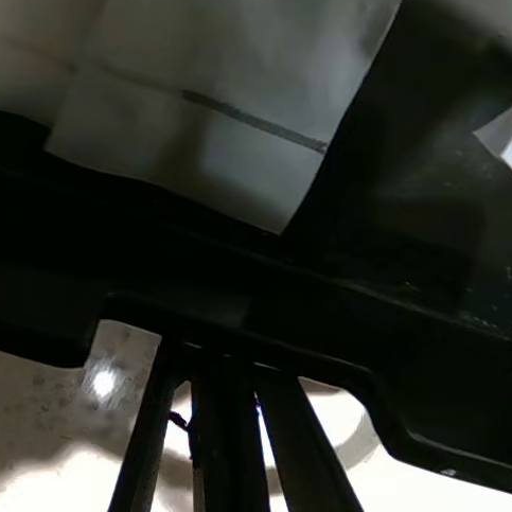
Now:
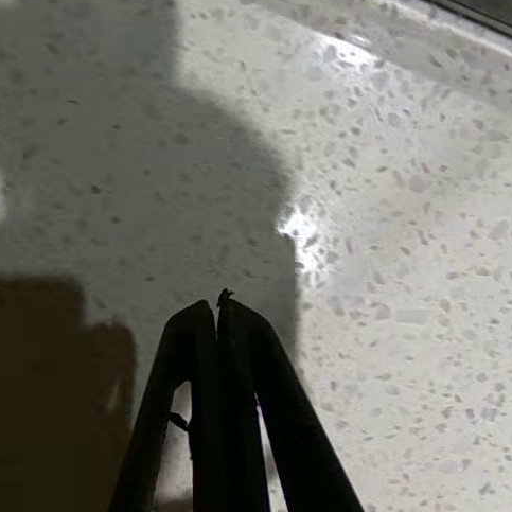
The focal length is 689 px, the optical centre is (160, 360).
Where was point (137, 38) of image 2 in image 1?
out of view
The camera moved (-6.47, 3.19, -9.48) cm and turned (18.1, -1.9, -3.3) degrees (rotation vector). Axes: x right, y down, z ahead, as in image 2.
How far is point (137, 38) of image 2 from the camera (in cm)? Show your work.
Same point in image 1: out of view, so can't triangulate
Estimated depth ≈ 21.7 cm
